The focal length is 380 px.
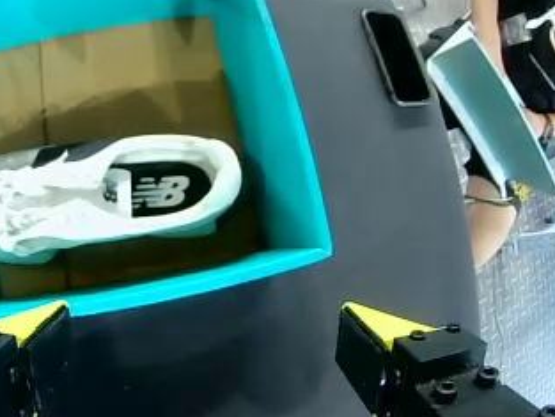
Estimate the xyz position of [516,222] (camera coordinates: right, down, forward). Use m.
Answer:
(1.219, 0.100, 1.606)

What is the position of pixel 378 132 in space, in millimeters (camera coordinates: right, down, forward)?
(135, -96, 471)

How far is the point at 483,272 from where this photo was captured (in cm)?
153.2

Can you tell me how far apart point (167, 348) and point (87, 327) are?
8.6 cm

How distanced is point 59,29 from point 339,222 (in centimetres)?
39.5

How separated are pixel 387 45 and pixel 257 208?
0.315m

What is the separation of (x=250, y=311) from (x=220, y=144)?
0.639ft

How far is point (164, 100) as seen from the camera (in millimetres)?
379

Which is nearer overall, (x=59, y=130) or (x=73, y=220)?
(x=73, y=220)

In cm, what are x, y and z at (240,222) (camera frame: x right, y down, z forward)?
(-3.8, 1.5, 38.8)

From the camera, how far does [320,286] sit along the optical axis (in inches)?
16.51

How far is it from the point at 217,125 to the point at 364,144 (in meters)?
0.189

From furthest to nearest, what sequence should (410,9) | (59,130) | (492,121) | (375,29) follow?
(410,9) > (492,121) > (375,29) > (59,130)

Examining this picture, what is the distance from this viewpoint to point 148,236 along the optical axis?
1.168 ft

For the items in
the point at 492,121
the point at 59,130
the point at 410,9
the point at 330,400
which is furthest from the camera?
the point at 410,9

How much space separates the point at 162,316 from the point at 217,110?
0.752 feet

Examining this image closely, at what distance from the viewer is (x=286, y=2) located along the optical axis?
17.92 inches

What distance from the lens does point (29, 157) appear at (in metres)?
0.273

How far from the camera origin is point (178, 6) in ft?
1.216

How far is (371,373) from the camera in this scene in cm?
9.0

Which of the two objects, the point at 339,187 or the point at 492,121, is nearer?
the point at 339,187

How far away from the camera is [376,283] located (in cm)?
44.4
